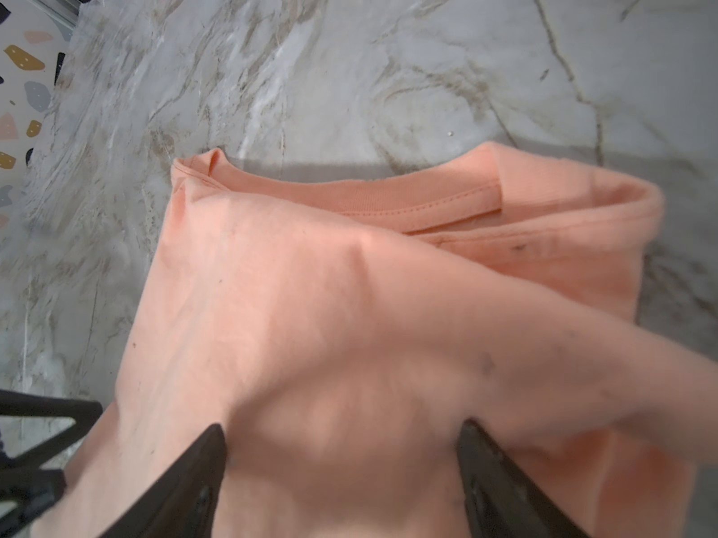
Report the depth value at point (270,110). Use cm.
18.0 cm
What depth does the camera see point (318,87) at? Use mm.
165 mm
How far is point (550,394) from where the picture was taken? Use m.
0.081 m
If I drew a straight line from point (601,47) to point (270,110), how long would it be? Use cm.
15.6 cm
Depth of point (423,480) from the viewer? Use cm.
9.3 cm
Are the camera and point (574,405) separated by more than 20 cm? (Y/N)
N
